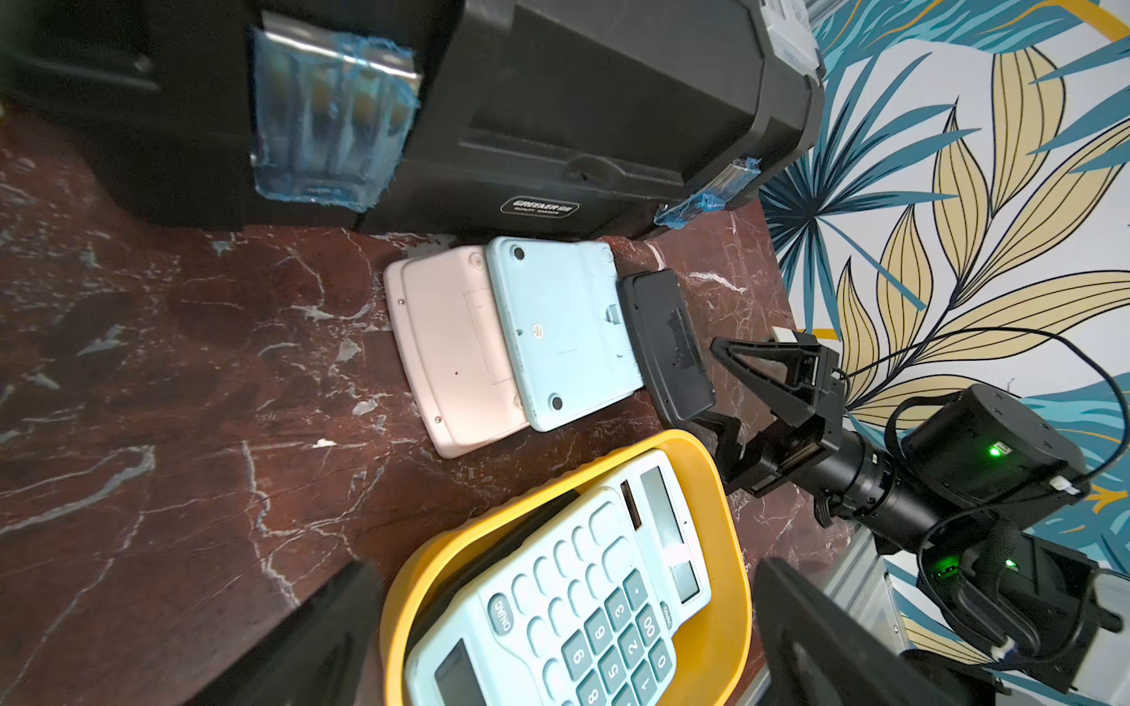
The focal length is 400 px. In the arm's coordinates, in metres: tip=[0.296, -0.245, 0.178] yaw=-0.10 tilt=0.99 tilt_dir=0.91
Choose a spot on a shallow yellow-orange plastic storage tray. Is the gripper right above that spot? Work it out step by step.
Shallow yellow-orange plastic storage tray: pixel (712, 638)
Spot straight below the gripper: (378, 528)
Offset right in the image ≈ 0.229 m
Offset up in the image ≈ -0.081 m
Image right, in the arm's axes = (cos(yaw), sin(yaw)) = (cos(-0.10), sin(-0.10)) = (0.995, -0.100)
Image up, in the arm's axes = (-sin(yaw), cos(yaw)) = (0.100, 0.995)
Move = offset right × image right + offset up × image up = 0.229 × (0.995, -0.100) + (-0.081) × (0.100, 0.995) = (0.220, -0.103) m
Target = tip + move = (0.296, -0.245) + (0.220, -0.103) = (0.516, -0.348) m
Distance to move = √(0.220² + (-0.103)²) = 0.243 m
Lined up (within 0.02 m)? 0.243 ≥ 0.02, so no
